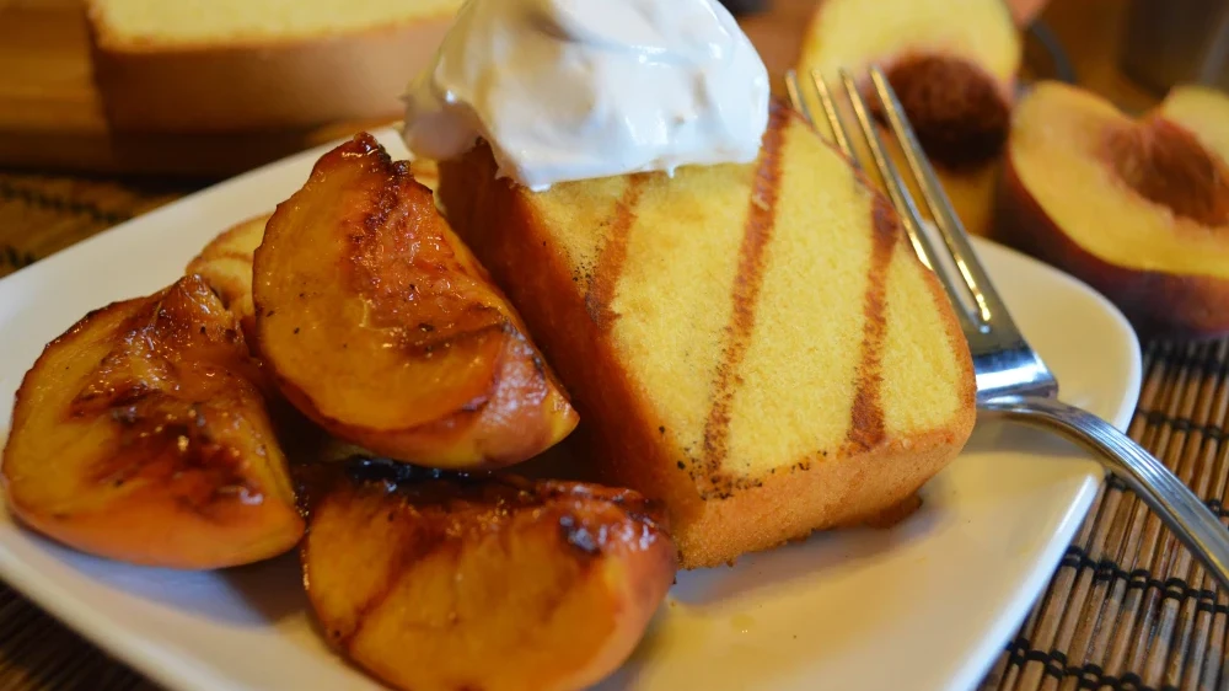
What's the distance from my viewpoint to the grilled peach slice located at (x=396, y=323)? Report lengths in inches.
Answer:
Approx. 6.6 in.
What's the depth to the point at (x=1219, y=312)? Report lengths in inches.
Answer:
Approx. 10.3 in.
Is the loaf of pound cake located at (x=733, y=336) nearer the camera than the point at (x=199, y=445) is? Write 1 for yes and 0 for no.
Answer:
0
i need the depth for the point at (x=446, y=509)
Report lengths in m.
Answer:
Approx. 0.166 m.
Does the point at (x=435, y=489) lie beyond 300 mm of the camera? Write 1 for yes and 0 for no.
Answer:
0
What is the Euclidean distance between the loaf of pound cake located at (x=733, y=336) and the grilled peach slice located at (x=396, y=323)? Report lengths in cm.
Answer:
Approx. 5.5 cm.
